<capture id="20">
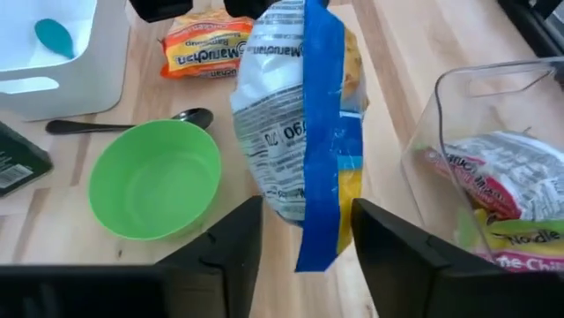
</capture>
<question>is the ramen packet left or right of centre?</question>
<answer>Right</answer>
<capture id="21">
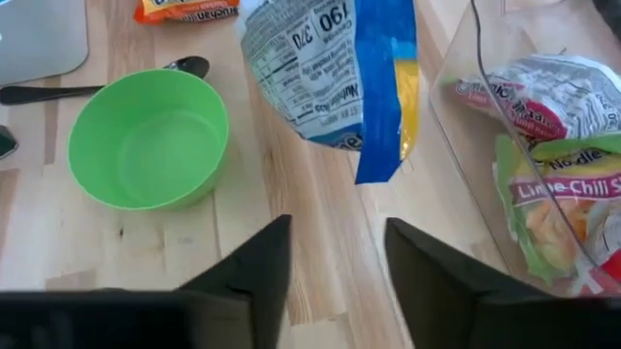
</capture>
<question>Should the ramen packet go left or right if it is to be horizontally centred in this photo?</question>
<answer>Left</answer>
